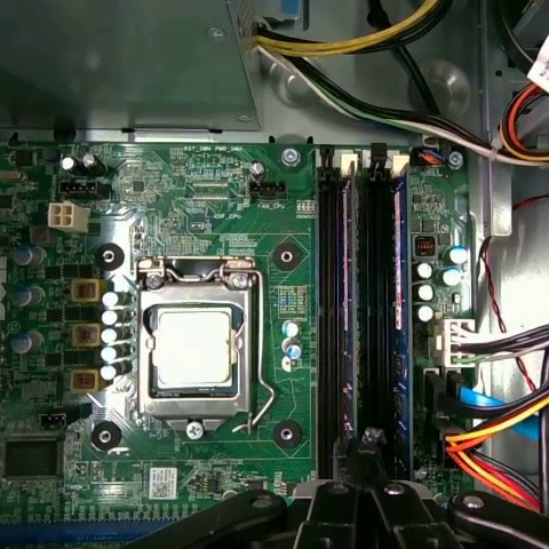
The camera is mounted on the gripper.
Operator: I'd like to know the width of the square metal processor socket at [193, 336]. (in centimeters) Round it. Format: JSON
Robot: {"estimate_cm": 3}
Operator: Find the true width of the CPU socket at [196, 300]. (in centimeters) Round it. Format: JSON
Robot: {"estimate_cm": 5}
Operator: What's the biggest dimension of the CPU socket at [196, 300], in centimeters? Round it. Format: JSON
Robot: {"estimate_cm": 7}
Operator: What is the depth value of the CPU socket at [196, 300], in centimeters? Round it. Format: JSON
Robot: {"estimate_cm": 19}
